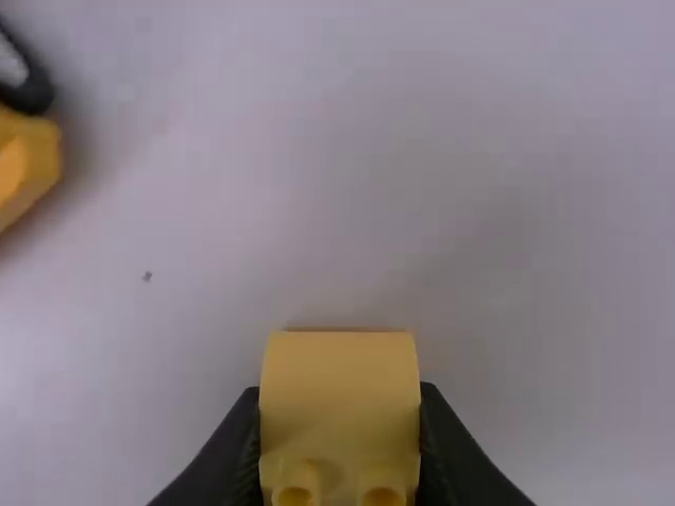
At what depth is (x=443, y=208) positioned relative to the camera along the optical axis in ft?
0.30

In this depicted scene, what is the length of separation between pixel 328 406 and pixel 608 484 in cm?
8.6

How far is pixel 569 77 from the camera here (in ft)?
0.28

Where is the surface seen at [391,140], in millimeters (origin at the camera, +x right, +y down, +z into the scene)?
(11, -25, 87)

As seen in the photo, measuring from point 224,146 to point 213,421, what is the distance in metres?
0.07

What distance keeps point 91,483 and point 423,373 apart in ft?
0.30

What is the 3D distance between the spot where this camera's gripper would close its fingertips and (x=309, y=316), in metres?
0.02

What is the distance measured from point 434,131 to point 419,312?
4.1cm

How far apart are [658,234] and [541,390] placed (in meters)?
0.04

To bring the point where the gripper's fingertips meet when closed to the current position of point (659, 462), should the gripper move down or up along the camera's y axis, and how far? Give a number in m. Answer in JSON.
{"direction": "down", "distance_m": 0.018}

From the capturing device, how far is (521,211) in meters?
0.09

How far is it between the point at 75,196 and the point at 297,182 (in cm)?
4.9

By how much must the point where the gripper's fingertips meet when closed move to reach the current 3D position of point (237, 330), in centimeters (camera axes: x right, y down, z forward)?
(-2.5, -1.8, 0.3)

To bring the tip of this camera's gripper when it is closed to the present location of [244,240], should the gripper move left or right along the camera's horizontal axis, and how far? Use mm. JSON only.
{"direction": "left", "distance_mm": 22}

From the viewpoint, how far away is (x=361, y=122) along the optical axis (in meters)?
0.09

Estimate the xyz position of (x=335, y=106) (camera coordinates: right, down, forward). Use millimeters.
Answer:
(-1, -31, 86)

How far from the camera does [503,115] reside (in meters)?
0.09

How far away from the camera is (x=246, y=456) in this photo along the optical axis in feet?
0.20

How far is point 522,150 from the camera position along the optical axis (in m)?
0.09

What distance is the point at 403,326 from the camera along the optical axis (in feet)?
0.32

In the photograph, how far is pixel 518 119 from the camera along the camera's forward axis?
0.284 ft

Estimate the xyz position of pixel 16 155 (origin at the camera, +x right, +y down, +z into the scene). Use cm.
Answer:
(-5.4, -1.7, 6.9)
